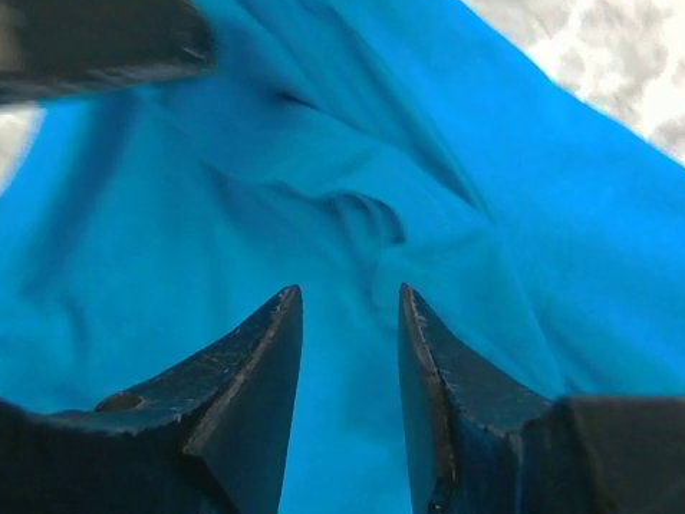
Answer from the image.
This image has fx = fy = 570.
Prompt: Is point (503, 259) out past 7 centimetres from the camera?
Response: Yes

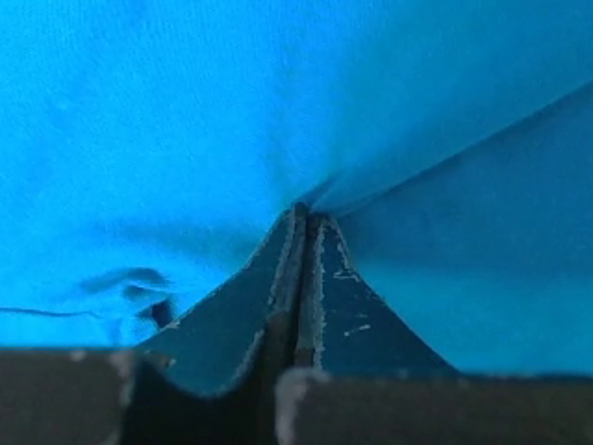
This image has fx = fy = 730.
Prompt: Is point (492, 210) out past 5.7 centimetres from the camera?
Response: Yes

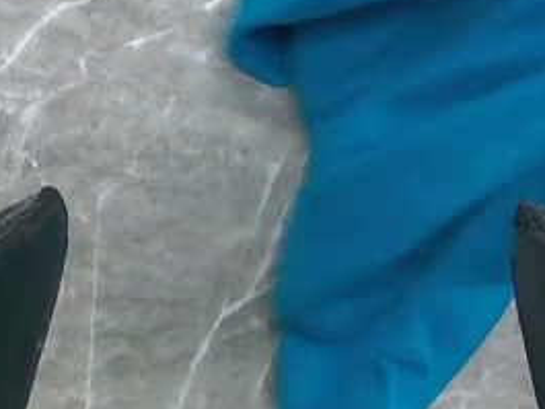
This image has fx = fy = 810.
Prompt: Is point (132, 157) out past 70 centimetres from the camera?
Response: No

